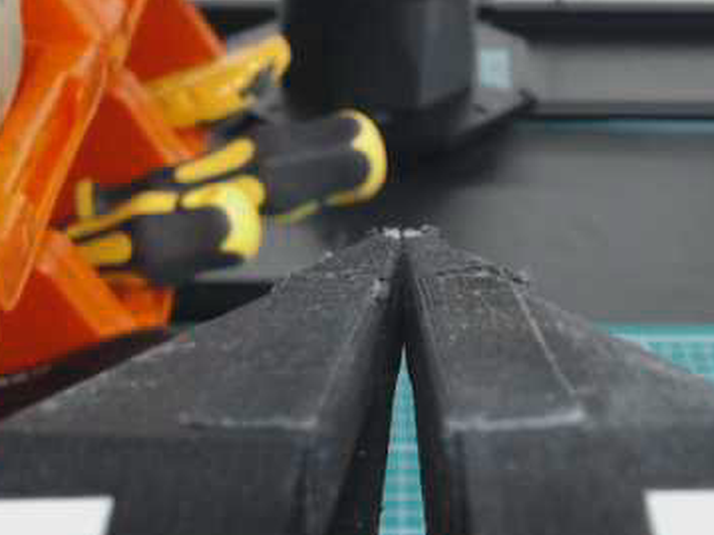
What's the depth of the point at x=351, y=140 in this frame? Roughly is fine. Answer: Roughly 40 cm
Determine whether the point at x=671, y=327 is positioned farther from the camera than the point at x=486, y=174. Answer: No
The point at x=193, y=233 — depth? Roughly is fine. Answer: Roughly 37 cm
